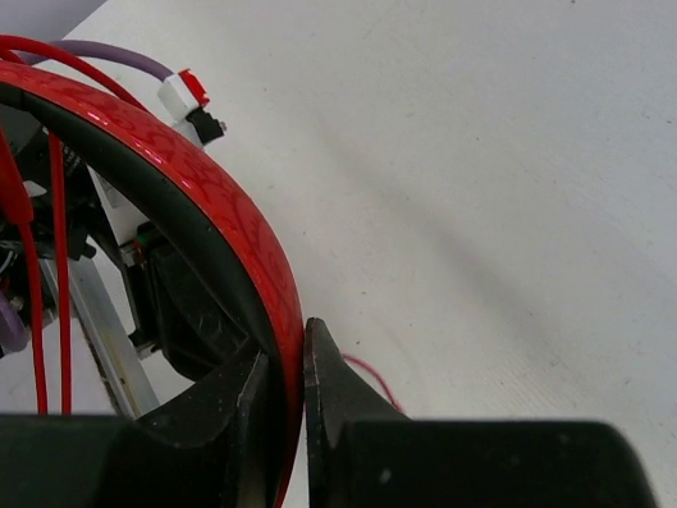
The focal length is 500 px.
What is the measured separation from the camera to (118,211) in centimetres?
26.2

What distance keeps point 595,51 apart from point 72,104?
18.65 inches

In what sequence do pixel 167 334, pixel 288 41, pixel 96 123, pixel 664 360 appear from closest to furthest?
pixel 96 123, pixel 167 334, pixel 664 360, pixel 288 41

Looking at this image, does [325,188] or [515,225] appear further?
[325,188]

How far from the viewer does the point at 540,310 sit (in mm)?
385

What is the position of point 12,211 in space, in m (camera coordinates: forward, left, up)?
(0.141, 0.095, 0.012)

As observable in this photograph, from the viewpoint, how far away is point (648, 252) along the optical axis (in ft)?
1.243

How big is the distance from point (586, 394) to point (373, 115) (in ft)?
1.013

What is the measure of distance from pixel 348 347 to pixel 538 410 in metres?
0.150

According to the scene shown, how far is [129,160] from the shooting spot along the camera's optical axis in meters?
0.105

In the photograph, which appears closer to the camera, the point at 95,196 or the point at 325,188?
the point at 95,196

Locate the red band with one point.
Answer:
(225, 215)

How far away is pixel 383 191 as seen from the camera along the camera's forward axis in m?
0.463

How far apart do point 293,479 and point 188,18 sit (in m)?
0.566

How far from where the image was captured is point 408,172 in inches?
18.23

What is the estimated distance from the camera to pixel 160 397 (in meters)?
0.447

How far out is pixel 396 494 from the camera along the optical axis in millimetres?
36

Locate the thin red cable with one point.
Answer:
[33, 254]

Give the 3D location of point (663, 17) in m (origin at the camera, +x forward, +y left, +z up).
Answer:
(0.448, -0.279, 0.203)
